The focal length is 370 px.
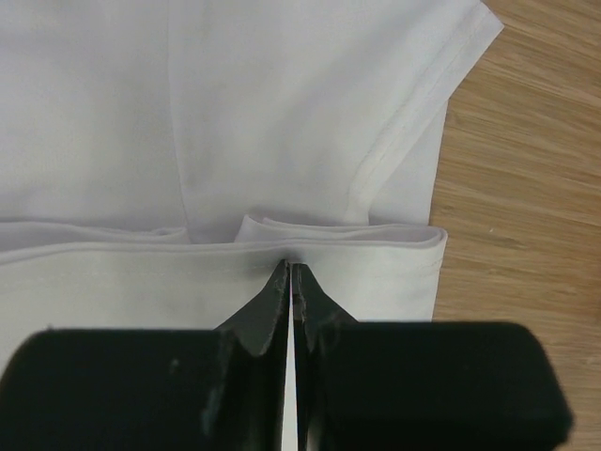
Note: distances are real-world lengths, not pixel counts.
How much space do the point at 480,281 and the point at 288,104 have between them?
0.469 ft

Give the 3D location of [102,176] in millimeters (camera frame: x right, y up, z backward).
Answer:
(-79, 20, -145)

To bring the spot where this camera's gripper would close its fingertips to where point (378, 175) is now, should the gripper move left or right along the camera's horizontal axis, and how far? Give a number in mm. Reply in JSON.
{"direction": "right", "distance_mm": 39}

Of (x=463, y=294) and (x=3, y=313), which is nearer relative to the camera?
(x=3, y=313)

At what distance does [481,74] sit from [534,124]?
43 millimetres

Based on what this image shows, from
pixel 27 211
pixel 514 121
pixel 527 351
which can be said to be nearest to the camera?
pixel 527 351

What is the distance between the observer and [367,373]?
32 millimetres

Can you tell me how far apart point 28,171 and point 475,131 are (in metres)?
0.199

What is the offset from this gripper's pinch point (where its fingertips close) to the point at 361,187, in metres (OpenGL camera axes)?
(0.031, 0.037, -0.021)

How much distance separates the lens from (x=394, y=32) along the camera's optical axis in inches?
6.29

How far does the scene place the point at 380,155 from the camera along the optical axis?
0.557 ft

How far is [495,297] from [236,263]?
5.98 inches

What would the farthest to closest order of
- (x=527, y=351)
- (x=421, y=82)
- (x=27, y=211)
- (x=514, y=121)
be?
(x=514, y=121)
(x=421, y=82)
(x=27, y=211)
(x=527, y=351)

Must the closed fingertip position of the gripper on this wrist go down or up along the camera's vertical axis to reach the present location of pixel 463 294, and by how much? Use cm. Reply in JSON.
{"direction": "down", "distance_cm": 1.9}

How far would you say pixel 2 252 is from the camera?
138mm

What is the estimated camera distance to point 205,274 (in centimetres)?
15.7

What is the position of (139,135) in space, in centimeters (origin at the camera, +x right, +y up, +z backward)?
(-6.4, 3.7, -14.6)

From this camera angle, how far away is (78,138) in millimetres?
140

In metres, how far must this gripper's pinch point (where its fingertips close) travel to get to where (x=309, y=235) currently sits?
0.021

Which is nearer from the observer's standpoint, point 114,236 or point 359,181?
point 114,236

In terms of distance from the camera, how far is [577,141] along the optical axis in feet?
0.662

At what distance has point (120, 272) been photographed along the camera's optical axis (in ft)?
0.491

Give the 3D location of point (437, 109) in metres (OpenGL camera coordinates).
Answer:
(0.064, 0.055, -0.172)

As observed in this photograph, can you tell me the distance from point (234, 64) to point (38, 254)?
106 millimetres

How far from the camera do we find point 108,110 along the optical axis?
0.141 metres

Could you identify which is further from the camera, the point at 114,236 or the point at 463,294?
the point at 463,294

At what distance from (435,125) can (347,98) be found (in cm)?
4.7
